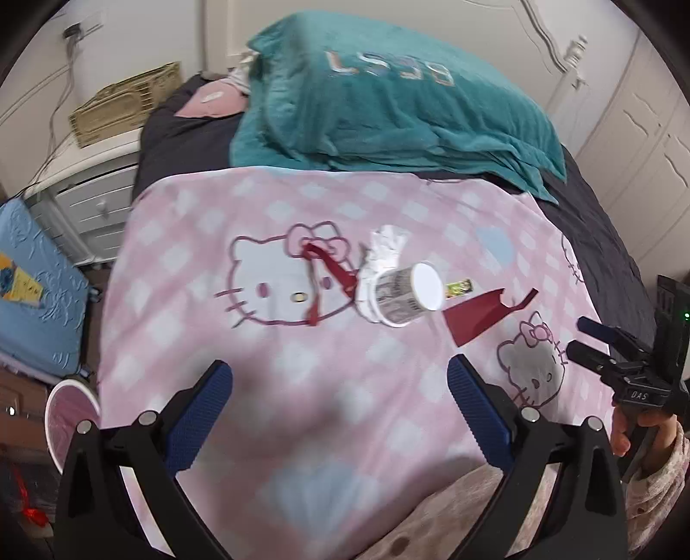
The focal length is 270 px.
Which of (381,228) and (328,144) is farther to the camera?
(328,144)

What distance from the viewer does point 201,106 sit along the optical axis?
1.459 feet

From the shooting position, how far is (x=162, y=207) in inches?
12.36

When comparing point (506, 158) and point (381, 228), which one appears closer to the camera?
point (381, 228)

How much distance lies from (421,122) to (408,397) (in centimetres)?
41.7

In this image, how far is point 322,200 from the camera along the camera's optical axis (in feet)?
1.193

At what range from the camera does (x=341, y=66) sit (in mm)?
274

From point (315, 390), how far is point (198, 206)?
11.38 inches

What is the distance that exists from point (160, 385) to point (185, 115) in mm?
562

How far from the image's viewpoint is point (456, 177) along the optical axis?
18.20 inches

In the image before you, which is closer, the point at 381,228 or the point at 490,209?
the point at 381,228

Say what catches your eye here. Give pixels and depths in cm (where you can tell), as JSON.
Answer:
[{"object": "trash bin", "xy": [71, 409]}, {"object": "pink blanket", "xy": [181, 328], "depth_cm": 24.7}]

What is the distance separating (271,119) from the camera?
1.130 ft

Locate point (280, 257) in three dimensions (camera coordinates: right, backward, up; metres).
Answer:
(-0.072, -0.304, 0.037)

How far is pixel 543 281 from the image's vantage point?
36.9 cm

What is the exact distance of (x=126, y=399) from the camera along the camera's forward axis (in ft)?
0.640

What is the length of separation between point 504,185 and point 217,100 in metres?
0.690

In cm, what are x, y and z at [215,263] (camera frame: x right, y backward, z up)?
(-14.9, -28.6, 3.0)
